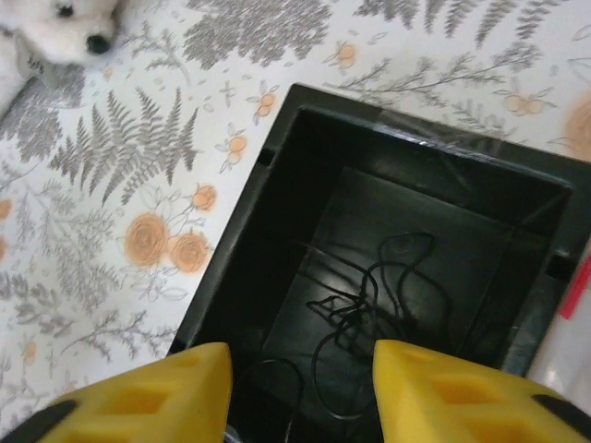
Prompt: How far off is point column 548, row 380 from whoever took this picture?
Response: Roughly 6.6 inches.

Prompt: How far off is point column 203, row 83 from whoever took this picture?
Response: Roughly 10.8 inches.

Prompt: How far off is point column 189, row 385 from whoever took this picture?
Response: Roughly 2.7 inches.

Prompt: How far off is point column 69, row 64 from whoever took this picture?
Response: Roughly 13.1 inches.

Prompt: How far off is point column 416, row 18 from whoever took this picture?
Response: Roughly 8.8 inches.

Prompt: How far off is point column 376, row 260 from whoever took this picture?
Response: Roughly 8.0 inches.

